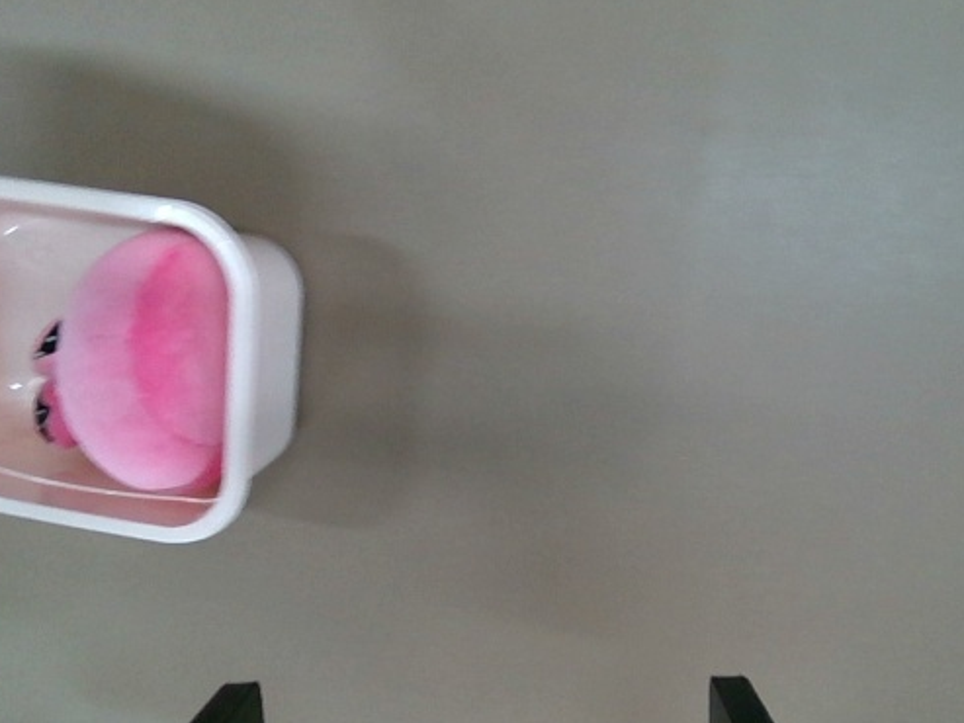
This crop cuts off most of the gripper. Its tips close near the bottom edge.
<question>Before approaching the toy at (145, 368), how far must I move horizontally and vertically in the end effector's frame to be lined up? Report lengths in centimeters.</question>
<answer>left 25.2 cm, up 5.2 cm</answer>
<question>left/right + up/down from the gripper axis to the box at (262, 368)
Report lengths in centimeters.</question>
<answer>left 18.2 cm, up 5.1 cm</answer>
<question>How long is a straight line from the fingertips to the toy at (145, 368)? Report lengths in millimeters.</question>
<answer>440 mm</answer>
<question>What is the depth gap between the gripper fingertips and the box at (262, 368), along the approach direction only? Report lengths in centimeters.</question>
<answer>38.5 cm</answer>
